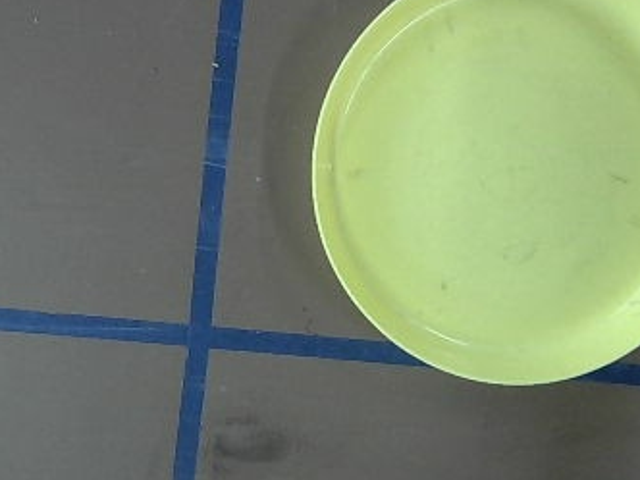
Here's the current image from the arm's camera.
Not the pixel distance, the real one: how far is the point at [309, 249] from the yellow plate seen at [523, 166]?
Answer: About 10.1cm
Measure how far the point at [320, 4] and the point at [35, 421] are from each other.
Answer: About 22.1cm
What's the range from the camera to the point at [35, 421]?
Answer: About 38.8cm
